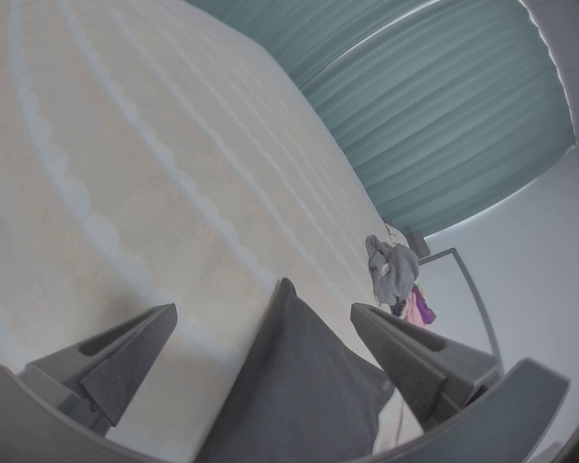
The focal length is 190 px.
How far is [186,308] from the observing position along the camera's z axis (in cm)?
10.6

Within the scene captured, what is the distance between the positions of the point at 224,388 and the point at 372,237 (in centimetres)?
58.1

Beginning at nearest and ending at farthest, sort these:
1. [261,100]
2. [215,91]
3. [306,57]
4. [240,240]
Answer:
1. [240,240]
2. [215,91]
3. [261,100]
4. [306,57]

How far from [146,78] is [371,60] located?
1.564 metres

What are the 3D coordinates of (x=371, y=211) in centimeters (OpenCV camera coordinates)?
(45.7, -10.7, 102.1)

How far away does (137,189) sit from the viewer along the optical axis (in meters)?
0.101

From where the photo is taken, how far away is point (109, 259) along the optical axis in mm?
76

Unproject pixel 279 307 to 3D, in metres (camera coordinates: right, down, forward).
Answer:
(-0.008, 0.068, 0.165)

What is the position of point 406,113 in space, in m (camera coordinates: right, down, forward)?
(0.897, -0.843, 1.153)

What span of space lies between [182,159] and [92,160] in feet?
0.240

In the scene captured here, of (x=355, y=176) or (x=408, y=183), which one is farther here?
(x=408, y=183)

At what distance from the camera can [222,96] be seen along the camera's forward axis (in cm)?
22.9

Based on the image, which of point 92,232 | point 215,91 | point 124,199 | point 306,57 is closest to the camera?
point 92,232

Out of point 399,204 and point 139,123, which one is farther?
point 399,204

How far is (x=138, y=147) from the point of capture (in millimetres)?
107

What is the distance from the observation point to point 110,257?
0.077 metres

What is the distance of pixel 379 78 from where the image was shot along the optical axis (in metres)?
1.069

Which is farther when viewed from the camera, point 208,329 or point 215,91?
point 215,91

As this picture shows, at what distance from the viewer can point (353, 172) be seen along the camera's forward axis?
43.45 inches

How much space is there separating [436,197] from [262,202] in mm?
1807

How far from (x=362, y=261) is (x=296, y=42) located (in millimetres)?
1594

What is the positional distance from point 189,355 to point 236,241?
0.095 metres

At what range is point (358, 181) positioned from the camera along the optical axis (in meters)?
1.098
